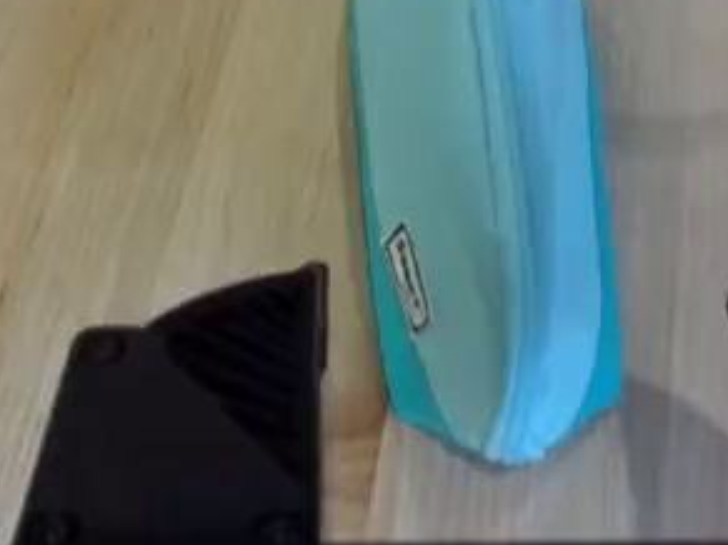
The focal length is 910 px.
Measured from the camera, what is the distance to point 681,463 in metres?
0.301

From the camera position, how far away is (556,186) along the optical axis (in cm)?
24.4

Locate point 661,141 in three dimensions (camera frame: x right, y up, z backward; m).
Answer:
(0.111, 0.049, -0.344)

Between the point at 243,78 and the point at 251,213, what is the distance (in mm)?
60

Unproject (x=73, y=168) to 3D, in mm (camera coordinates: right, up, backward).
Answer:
(-112, 40, -348)

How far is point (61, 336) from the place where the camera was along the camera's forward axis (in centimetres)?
32.3

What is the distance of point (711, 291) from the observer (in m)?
0.322

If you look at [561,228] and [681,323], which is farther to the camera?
[681,323]

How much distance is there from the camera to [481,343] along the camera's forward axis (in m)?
0.251

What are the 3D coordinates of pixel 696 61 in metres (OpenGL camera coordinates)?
(0.130, 0.083, -0.357)

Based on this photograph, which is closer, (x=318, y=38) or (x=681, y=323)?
(x=681, y=323)

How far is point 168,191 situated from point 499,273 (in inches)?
6.01

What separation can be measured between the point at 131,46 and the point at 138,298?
11.1 centimetres

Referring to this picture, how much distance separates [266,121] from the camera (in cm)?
35.2

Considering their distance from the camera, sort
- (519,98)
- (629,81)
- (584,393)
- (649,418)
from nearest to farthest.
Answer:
(519,98) < (584,393) < (649,418) < (629,81)

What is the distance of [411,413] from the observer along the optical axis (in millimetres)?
298

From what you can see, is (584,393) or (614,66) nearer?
(584,393)

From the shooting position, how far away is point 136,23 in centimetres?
37.1

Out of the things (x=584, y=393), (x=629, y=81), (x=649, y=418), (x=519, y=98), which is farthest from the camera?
(x=629, y=81)

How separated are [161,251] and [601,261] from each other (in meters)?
0.156

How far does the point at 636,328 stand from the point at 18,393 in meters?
0.215

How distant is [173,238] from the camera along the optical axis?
0.335 metres

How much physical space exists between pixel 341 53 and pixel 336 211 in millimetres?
70
